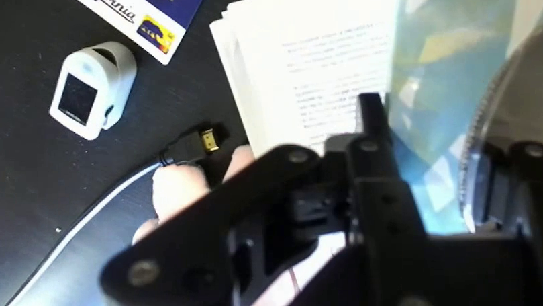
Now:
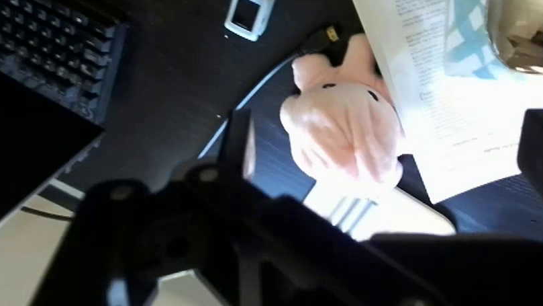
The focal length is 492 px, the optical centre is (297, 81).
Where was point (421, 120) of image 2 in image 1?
hidden
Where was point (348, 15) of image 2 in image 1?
[232, 118]
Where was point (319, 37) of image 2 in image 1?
[190, 143]
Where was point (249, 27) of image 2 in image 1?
[82, 119]
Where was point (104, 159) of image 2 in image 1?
out of view
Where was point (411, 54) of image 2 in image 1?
hidden
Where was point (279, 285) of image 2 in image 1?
on the gripper
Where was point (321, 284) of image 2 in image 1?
on the gripper
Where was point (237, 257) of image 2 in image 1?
on the gripper
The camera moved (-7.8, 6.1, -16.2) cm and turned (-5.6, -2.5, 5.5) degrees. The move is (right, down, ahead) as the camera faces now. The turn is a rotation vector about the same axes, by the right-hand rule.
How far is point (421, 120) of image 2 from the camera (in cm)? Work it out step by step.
In image 1: hidden, so can't triangulate
Estimated depth ≈ 50.7 cm
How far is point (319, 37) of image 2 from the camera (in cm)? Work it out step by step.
In image 1: (190, 143)
Lens distortion: small
Without the rotation = (190, 143) rotated by (5.6, 2.5, -5.5) degrees = (217, 103)
Parallax in x = 217 - 319 = -102 px
Pixels from centre = 217 - 297 = -80 px
Depth = (focal length * move right - pixels from centre * move ahead) / parallax = (492 * (-7.8) - (-80) * (-16.2)) / (-102) = (-3837.6 - 1296) / (-102) = -5133.6 / (-102) = 50.3 cm
